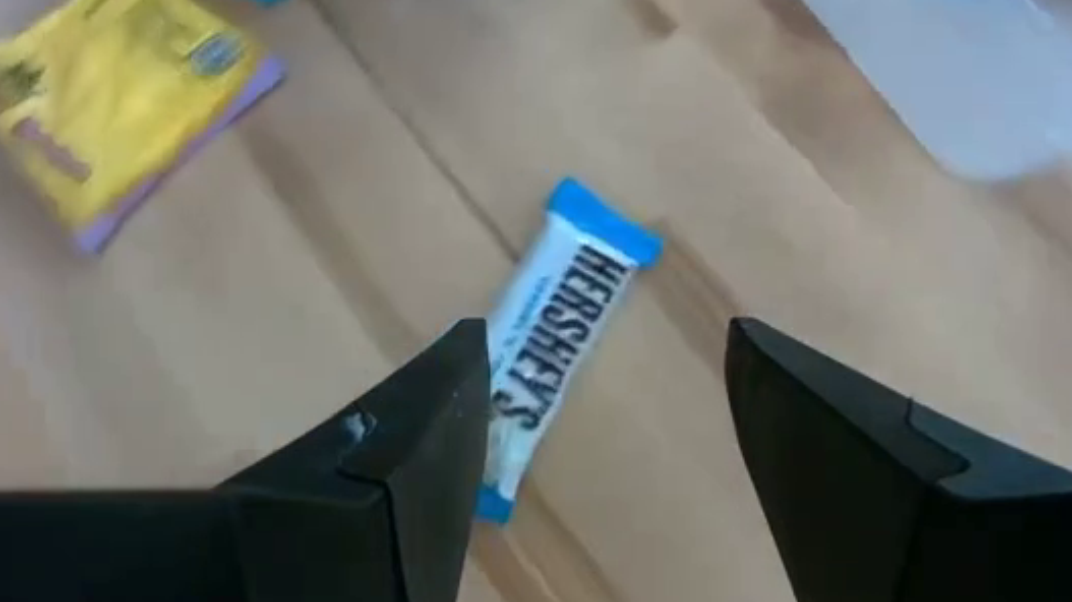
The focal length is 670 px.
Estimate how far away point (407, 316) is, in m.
0.189
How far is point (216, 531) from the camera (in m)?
0.035
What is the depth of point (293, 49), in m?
0.213
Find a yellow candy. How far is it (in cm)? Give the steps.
Position in the image: (98, 92)
Opposite edges: (14, 160), (198, 6)
Apparent size = √((198 - 14)² + (160 - 6)²) = 240 px
Actual size ≈ 6.8 cm
Distance from the camera = focal length · actual size / apparent size = 670 · 6.8 / 240 = 19.0 cm
